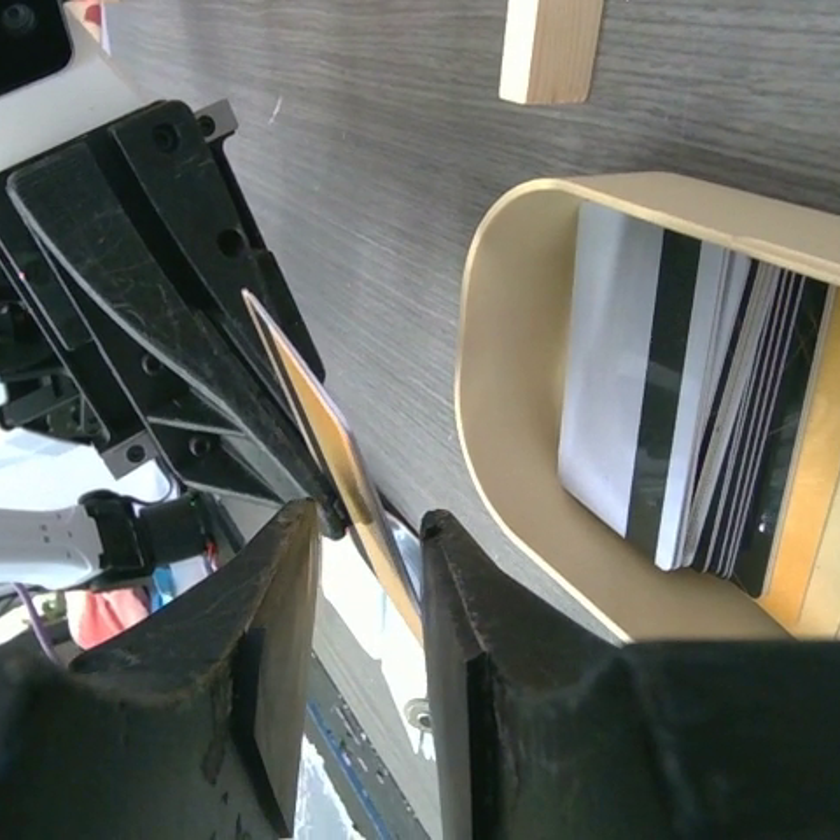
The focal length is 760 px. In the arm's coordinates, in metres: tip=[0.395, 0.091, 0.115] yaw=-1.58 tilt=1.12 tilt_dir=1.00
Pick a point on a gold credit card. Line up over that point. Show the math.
Gold credit card: at (315, 412)
Where the gripper would land: (653, 443)
Gap right in the picture: about -0.033 m
Gap up in the picture: about 0.011 m
Picture right, in the arm's axes = (cos(yaw), sin(yaw)) = (cos(-1.58), sin(-1.58)) = (-0.009, -1.000)
Picture up, in the arm's axes = (-sin(yaw), cos(yaw)) = (1.000, -0.009)
Move = gap right * picture right + gap up * picture up = -0.033 * (-0.009, -1.000) + 0.011 * (1.000, -0.009) = (0.011, 0.033) m
New position = tip + move = (0.395, 0.091) + (0.011, 0.033) = (0.406, 0.124) m
Distance to move = sqrt(0.011^2 + 0.033^2) = 0.035 m
Already lined up (within 0.02 m)? 0.035 >= 0.02, so no
